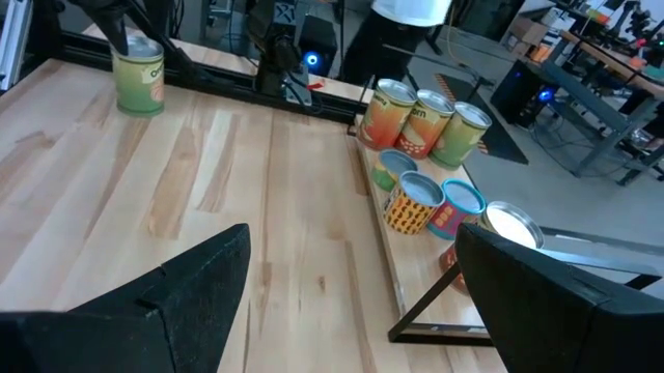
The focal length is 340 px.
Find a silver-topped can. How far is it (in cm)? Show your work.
Location: (469, 123)
Edges: (446, 166), (476, 107)
Size in the image = √((476 - 446)² + (166 - 107)²) = 66 px
Real size ≈ 11.1 cm
Depth = focal length · real size / size in the image = 340 · 11.1 / 66 = 57.2 cm
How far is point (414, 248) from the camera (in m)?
0.433
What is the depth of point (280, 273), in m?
0.399
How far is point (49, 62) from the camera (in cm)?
55.0
